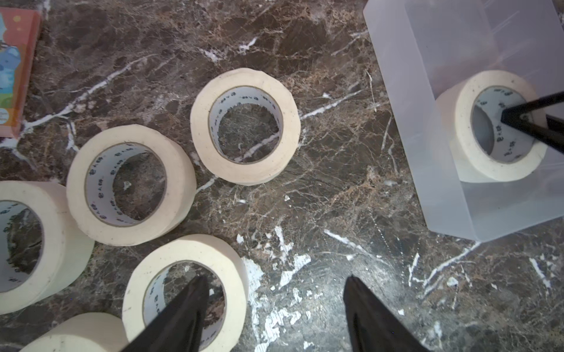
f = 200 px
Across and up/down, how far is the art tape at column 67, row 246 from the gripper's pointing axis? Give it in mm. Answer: Move the gripper 205 mm left and 58 mm down.
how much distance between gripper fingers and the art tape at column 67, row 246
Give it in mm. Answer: Something like 228 mm.
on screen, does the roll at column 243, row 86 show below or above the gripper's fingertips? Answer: The roll at column 243, row 86 appears above the gripper's fingertips in the photo.
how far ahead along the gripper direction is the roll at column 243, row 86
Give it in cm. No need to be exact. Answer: It's 17 cm.
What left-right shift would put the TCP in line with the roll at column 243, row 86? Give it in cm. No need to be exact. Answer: Just about 4 cm left.
